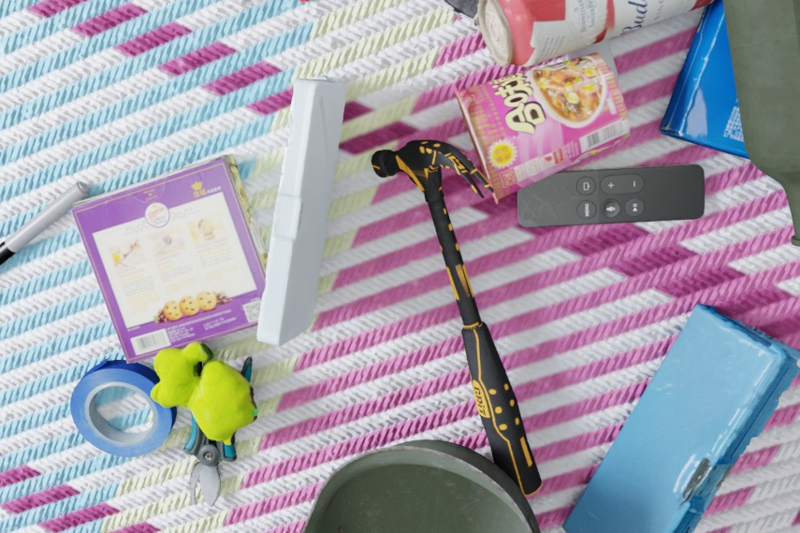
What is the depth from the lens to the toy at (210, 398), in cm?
73.4
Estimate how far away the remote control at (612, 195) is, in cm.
70.1
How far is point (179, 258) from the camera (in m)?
0.72
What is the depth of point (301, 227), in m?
0.64
